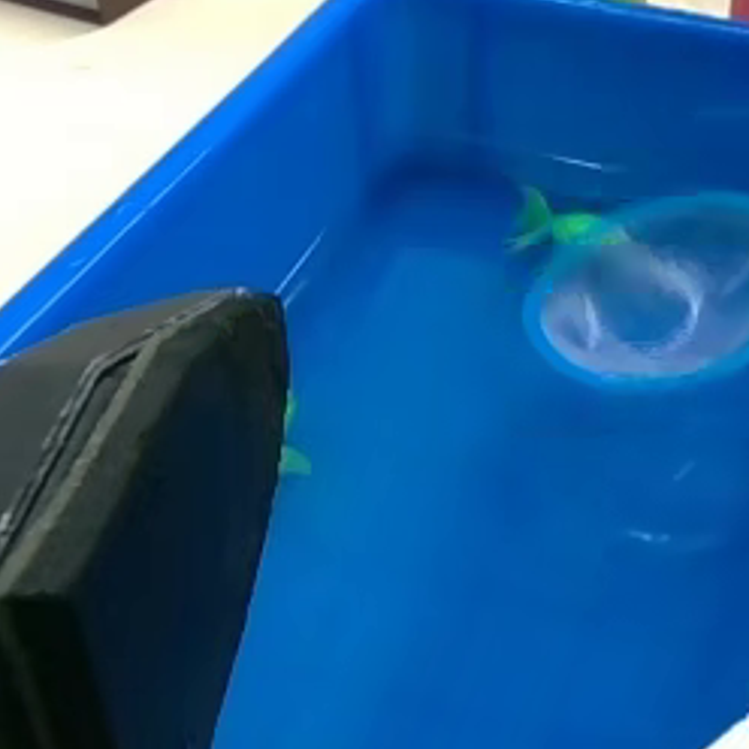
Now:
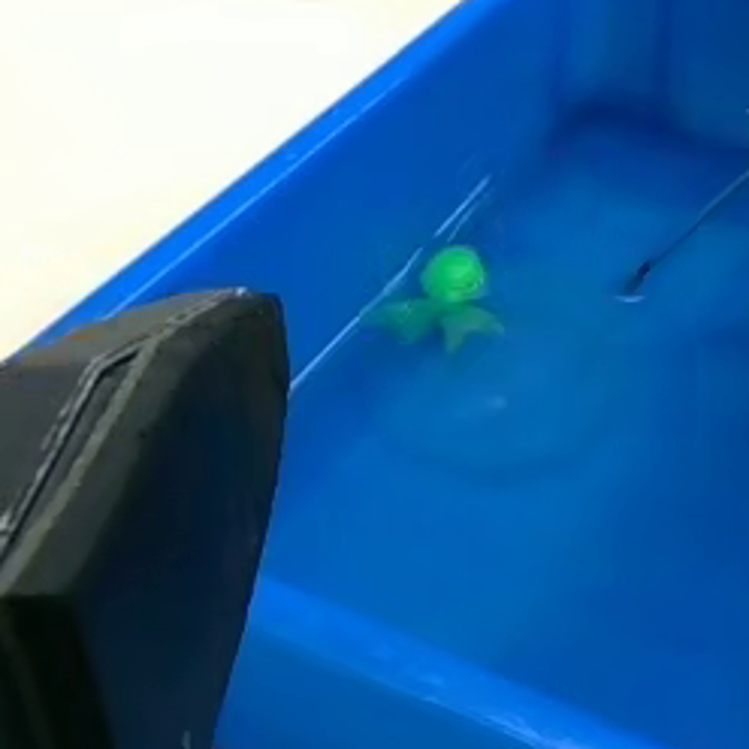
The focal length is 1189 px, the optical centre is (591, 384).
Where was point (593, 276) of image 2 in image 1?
[428, 350]
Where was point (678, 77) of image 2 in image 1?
[496, 128]
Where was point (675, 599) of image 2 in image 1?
[558, 705]
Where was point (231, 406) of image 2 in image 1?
on the gripper
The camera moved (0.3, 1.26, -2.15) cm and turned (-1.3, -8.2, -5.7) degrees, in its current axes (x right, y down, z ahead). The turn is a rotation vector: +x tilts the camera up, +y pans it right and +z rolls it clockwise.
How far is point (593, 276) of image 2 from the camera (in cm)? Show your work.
Same point in image 1: (428, 350)
Lens distortion: small
With the camera's turn undone = (428, 350) rotated by (1.3, 8.2, 5.7) degrees = (604, 316)
Disparity in y = 316 - 276 = 40 px
Pixels from centre = 316 - 384 = -68 px
Depth = (focal length * move down - pixels from centre * move ahead) / disparity = (1189 * 1.26 - (-68) * (-2.15)) / 40 = (1498.14 - 146.2) / 40 = 1351.94 / 40 = 33.8 cm
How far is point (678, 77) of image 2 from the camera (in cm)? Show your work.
Same point in image 1: (496, 128)
Lens distortion: small
With the camera's turn undone = (496, 128) rotated by (1.3, 8.2, 5.7) degrees = (694, 100)
Disparity in y = 100 - 77 = 23 px
Pixels from centre = 100 - 384 = -284 px
Depth = (focal length * move down - pixels from centre * move ahead) / disparity = (1189 * 1.26 - (-284) * (-2.15)) / 23 = (1498.14 - 610.6) / 23 = 887.54 / 23 = 38.6 cm
